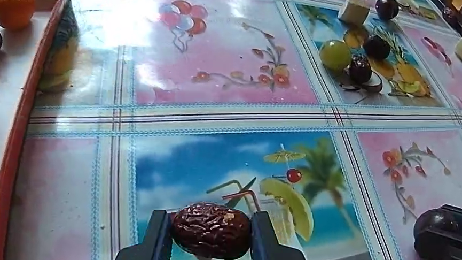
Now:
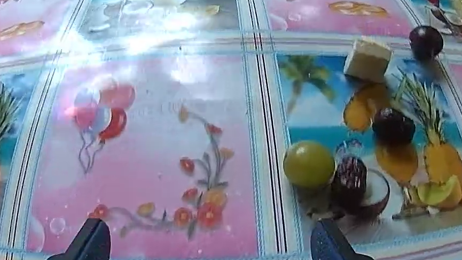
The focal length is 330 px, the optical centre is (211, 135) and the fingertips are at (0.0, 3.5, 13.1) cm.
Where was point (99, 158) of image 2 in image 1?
[190, 45]
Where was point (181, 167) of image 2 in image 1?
[254, 53]
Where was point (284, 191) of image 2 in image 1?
[322, 72]
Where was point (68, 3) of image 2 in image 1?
out of view
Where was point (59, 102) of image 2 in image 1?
[141, 12]
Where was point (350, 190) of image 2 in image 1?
[364, 68]
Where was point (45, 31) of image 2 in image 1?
out of view
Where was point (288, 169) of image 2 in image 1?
[324, 57]
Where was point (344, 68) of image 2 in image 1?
[338, 16]
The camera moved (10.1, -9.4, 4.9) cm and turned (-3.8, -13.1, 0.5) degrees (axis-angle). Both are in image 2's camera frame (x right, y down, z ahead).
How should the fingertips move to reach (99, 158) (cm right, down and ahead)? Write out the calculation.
Same point in image 1: (190, 45)
Lens distortion: small
Corrected for the turn = (190, 45) rotated by (3.8, 13.1, -0.5) degrees = (265, 20)
Parallax in x = 265 - 99 = 166 px
Pixels from centre = 265 - 211 = 54 px
Depth = (focal length × move right - pixels from centre × move ahead) / parallax = (330 × 10.1 - 54 × 4.9) / 166 = (3333 - 264.6) / 166 = 3068.4 / 166 = 18.5 cm
Right of the camera ≈ -6.5 cm
Down from the camera ≈ 1.4 cm
Offset = (right, down, depth) - fingertips = (-6.5, 1.4, 18.5) - (0.0, 3.5, 13.1) = (-6.5, -2.1, 5.4) cm
Between the fingers? no
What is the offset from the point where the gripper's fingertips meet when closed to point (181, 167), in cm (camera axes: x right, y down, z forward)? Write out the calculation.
Same point in image 1: (254, 53)
Lens distortion: small
Corrected for the turn = (254, 53) rotated by (3.8, 13.1, -0.5) degrees = (335, 23)
Parallax in x = 335 - 181 = 154 px
Pixels from centre = 335 - 211 = 124 px
Depth = (focal length × move right - pixels from centre × move ahead) / parallax = (330 × 10.1 - 124 × 4.9) / 154 = (3333 - 607.6) / 154 = 2725.4 / 154 = 17.7 cm
Right of the camera = (x - centre x) × depth / focal length = (181 - 211) × 17.7 / 330 = -1.6 cm
Down from the camera = (y - centre y) × depth / focal length = (167 - 135) × 17.7 / 330 = 1.7 cm
Offset = (right, down, depth) - fingertips = (-1.6, 1.7, 17.7) - (0.0, 3.5, 13.1) = (-1.6, -1.8, 4.6) cm
Between the fingers? no
